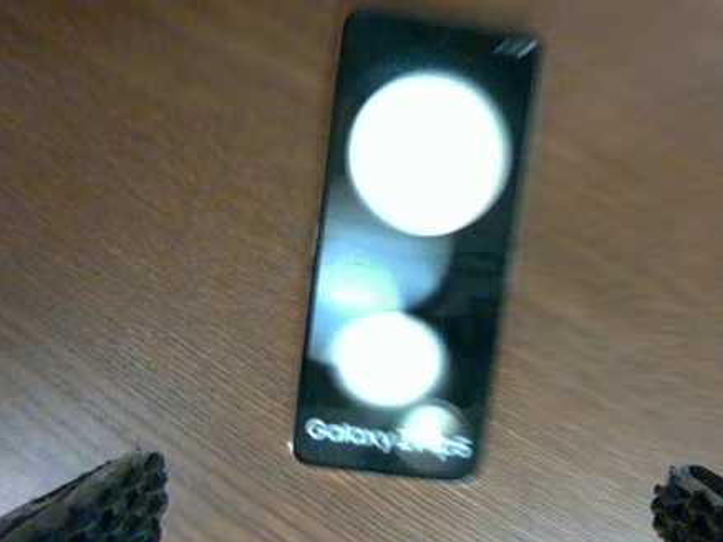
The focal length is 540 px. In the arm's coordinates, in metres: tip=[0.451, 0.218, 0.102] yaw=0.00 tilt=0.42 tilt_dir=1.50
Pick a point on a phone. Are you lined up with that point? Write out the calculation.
Phone: at (435, 77)
Spot straight below the gripper: (411, 374)
Gap right in the image: about 0.008 m
Gap up in the image: about 0.113 m
Image right, in the arm's axes = (cos(yaw), sin(yaw)) = (cos(0.00), sin(0.00)) = (1.000, 0.000)
Image up, in the arm's axes = (-sin(yaw), cos(yaw)) = (0.000, 1.000)
Move = gap right * image right + gap up * image up = 0.008 * (1.000, 0.000) + 0.113 * (0.000, 1.000) = (0.008, 0.113) m
Target = tip + move = (0.451, 0.218) + (0.008, 0.113) = (0.459, 0.331) m
Length of the move = sqrt(0.008^2 + 0.113^2) = 0.113 m
Lined up (within 0.02 m)? 0.113 >= 0.02, so no
